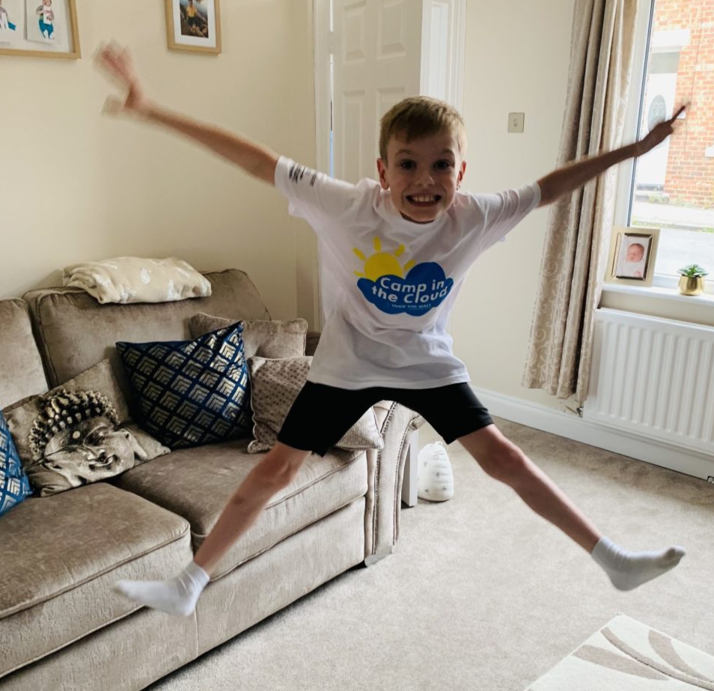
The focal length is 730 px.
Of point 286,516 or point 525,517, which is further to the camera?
point 525,517

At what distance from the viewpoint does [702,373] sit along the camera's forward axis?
3.26 meters

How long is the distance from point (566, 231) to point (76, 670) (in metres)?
2.81

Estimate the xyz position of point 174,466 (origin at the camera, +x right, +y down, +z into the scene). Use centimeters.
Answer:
(-59, 40, 238)

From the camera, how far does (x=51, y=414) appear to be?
231cm

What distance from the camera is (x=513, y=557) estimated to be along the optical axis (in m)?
2.74

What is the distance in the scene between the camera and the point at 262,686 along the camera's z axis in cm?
209

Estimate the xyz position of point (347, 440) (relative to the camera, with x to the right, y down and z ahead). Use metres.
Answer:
(-0.03, 0.32, 2.44)

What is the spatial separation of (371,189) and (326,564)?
53.2 inches

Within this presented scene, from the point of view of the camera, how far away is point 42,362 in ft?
8.26

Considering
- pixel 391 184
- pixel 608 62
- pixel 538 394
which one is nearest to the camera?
pixel 391 184

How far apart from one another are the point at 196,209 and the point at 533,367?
1.87 m

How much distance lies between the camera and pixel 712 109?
3.31 m

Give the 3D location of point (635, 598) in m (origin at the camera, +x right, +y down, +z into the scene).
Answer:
(0.96, 0.87, 2.49)

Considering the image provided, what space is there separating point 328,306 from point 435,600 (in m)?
1.18

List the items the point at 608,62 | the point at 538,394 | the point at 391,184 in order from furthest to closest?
the point at 538,394
the point at 608,62
the point at 391,184

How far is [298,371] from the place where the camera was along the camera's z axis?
8.53ft

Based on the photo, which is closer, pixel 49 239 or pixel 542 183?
pixel 542 183

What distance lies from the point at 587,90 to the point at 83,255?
7.66 ft

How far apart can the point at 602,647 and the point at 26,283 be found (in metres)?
2.38

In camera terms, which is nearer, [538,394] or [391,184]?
[391,184]

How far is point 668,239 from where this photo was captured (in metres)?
3.55

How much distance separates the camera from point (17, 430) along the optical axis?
88.3 inches
